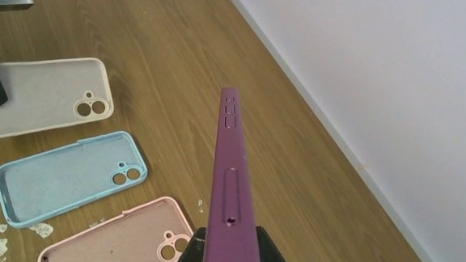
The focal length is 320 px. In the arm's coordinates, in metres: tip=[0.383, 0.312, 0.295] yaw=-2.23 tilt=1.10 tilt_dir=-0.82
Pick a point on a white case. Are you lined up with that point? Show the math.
White case: pixel (48, 92)
Where the gripper would land if lowered vertically: (231, 245)
Error right in the image: about -0.146 m
Error up in the image: about 0.217 m
Image right, in the arm's axes = (cos(yaw), sin(yaw)) = (cos(-2.23), sin(-2.23)) = (-0.612, -0.790)
Image up, in the arm's axes = (-sin(yaw), cos(yaw)) = (0.790, -0.612)
Move = error right * image right + error up * image up = -0.146 * (-0.612, -0.790) + 0.217 * (0.790, -0.612) = (0.261, -0.017) m
Goal = tip + move = (0.383, 0.312) + (0.261, -0.017) = (0.644, 0.295) m
Distance to move = sqrt(0.261^2 + (-0.017)^2) = 0.262 m
Lined up (within 0.02 m)? 0.262 >= 0.02, so no
